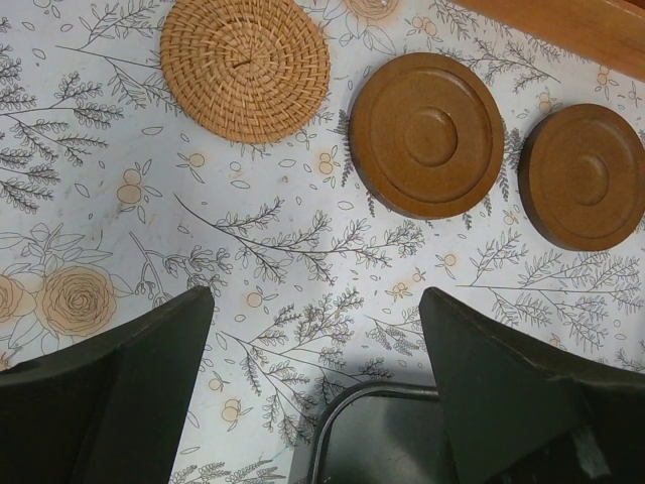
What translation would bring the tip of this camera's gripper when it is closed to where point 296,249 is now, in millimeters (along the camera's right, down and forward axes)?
(-14, -17, 94)

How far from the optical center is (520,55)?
28.5 cm

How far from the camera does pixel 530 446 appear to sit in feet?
0.24

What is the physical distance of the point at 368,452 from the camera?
25.2 centimetres

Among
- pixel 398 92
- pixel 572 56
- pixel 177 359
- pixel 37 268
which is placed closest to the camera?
pixel 177 359

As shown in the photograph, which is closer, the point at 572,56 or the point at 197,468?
the point at 197,468

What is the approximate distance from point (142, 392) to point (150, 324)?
18 mm

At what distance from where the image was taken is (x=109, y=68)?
0.22 meters

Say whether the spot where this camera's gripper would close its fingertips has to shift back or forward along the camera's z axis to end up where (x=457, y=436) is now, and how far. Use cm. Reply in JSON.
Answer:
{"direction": "back", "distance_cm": 3.7}

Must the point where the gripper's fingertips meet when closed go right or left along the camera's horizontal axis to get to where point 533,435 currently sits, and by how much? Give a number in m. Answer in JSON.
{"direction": "right", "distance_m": 0.043}

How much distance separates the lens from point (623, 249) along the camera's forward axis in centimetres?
30.7

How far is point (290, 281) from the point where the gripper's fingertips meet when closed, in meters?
0.10

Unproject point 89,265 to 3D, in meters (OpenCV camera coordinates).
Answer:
(-0.130, 0.010, 0.215)

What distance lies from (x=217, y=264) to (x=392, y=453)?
0.17 meters

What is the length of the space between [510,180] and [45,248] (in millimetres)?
298

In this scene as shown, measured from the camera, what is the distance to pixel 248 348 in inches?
9.27

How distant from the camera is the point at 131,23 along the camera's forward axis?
0.22 m

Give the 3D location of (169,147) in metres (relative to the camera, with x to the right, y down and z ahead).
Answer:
(-0.090, -0.058, 0.226)

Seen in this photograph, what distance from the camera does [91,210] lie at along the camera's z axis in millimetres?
215

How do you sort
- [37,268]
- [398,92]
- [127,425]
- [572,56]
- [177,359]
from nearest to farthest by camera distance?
[127,425] → [177,359] → [37,268] → [398,92] → [572,56]

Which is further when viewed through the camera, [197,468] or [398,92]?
[398,92]

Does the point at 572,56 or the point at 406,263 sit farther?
the point at 572,56

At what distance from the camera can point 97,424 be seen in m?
0.08

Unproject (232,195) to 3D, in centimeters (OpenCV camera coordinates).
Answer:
(-5.5, -3.1, 23.4)

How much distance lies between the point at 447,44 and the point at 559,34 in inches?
3.42

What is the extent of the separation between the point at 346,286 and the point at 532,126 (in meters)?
0.18

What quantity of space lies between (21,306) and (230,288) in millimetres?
109
